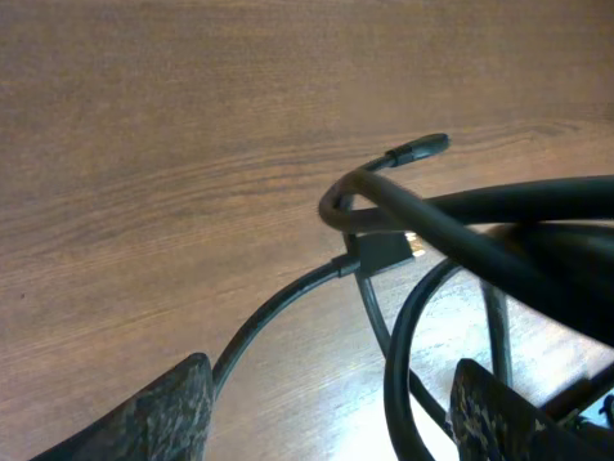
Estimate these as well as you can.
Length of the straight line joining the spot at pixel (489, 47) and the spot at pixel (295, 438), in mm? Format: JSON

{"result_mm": 472}

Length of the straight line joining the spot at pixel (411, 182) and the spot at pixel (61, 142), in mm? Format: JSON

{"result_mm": 300}

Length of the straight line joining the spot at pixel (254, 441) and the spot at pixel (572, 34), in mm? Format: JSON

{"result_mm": 636}

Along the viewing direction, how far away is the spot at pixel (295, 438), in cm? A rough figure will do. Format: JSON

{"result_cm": 35}

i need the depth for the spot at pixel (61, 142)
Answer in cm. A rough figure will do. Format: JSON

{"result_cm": 30}

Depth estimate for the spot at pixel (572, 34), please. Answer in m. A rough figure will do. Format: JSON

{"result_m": 0.55}

